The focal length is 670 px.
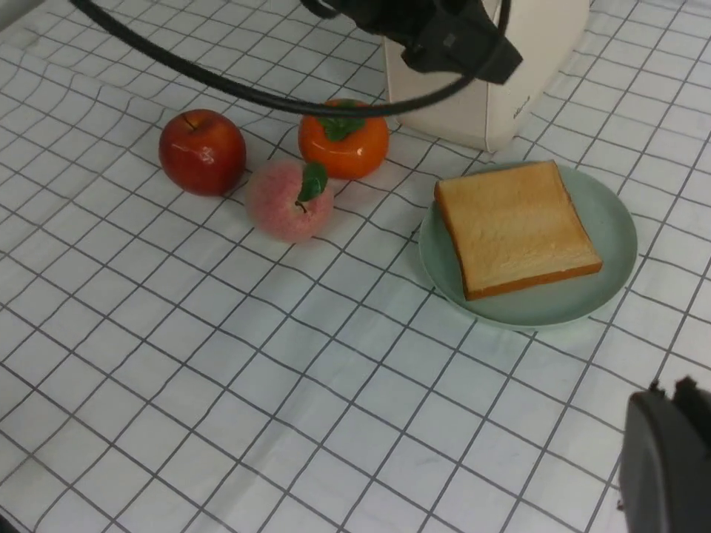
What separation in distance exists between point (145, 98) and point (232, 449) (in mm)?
488

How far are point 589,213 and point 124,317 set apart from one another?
42.9cm

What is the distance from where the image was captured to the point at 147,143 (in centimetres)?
77.5

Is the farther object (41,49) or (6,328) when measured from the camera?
(41,49)

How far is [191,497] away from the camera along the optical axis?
503 mm

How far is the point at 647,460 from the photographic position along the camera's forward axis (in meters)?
0.088

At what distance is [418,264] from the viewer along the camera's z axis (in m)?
0.599

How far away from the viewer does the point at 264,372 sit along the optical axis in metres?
0.558

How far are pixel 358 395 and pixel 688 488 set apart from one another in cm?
45.6

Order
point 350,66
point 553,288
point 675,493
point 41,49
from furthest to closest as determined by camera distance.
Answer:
point 41,49, point 350,66, point 553,288, point 675,493

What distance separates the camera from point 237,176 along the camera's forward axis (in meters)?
0.686

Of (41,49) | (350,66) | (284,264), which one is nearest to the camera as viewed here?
(284,264)

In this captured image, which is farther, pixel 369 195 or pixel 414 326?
pixel 369 195

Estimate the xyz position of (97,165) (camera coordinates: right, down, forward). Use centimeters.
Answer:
(-28.2, -11.1, 76.6)

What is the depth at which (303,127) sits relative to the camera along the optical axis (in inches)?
25.95

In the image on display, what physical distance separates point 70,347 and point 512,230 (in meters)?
0.397

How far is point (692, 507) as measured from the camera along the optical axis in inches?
3.05

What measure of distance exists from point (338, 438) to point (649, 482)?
0.440m

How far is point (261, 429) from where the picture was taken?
52.7cm

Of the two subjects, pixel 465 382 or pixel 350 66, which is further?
pixel 350 66

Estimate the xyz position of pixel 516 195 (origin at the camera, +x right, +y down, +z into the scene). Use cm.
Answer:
(13.7, -6.1, 56.2)

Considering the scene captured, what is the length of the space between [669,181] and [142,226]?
512 millimetres

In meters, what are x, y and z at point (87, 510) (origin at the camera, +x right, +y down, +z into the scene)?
(-0.198, 0.181, 0.513)
